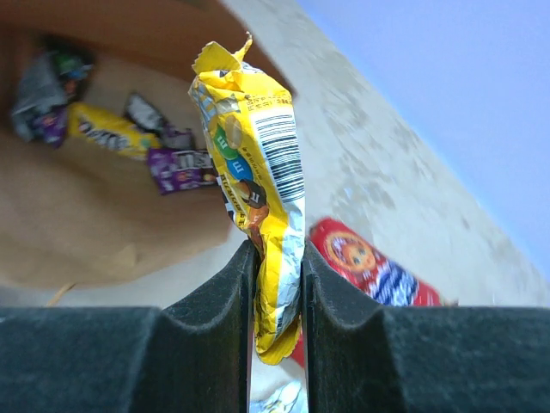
[request] If I drew a straight line from pixel (194, 268) to pixel (452, 93), how long would it be in cm? Reply in plain English.
[reply] Close to 53.9 cm.
[request] Tell me which of pixel (232, 208) and pixel (180, 311) sits nearer to the lens. Reply in plain English.
[reply] Going with pixel (180, 311).
[request] Which has the larger distance to the camera, pixel (33, 98) or pixel (452, 93)? Reply in plain English.
[reply] I'd go with pixel (452, 93).
